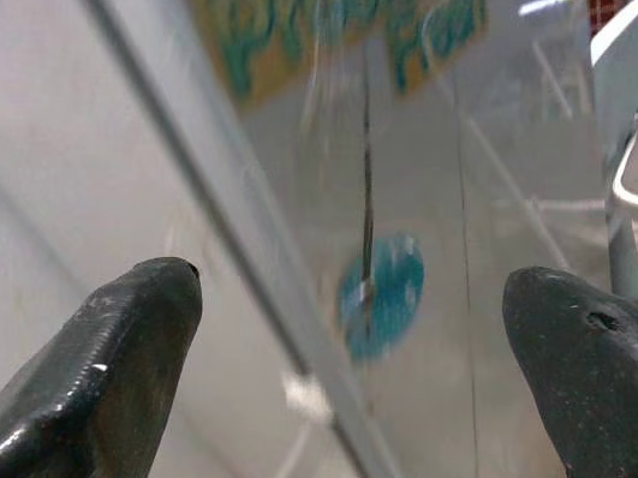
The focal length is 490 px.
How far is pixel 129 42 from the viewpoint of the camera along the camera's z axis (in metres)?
0.167

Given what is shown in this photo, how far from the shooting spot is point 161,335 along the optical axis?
2.99 inches

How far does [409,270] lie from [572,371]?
0.669 ft

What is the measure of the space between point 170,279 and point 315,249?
146 millimetres

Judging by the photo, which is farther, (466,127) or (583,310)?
(466,127)

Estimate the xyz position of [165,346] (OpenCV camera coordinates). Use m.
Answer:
(-0.025, 0.017, 0.078)

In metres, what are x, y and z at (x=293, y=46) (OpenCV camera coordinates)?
(-0.011, -0.081, 0.208)

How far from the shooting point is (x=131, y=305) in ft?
0.232

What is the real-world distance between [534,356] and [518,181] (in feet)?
1.050

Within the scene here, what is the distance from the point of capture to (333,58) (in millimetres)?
224

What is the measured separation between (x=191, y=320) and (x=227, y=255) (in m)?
0.126

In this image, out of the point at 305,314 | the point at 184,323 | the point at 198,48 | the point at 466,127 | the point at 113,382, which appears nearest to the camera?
the point at 113,382

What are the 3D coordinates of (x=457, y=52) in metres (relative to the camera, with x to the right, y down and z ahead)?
(0.083, -0.112, 0.296)

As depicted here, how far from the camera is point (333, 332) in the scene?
0.798 ft

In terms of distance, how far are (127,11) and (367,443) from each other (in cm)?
24.5

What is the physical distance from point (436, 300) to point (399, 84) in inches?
5.18

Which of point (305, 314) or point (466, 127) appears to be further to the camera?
point (466, 127)

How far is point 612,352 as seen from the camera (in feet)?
0.217

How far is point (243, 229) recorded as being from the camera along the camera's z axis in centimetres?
20.5

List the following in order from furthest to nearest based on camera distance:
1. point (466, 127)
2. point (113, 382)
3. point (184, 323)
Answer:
1. point (466, 127)
2. point (184, 323)
3. point (113, 382)

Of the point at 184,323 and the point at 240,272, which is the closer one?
the point at 184,323

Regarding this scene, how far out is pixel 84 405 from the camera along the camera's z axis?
2.22 inches

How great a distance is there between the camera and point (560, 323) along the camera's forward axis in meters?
0.078
